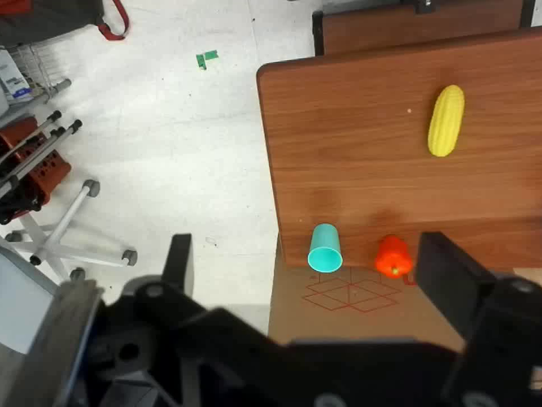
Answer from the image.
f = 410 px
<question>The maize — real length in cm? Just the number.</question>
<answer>9.8</answer>
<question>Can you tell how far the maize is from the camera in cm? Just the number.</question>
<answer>52.9</answer>
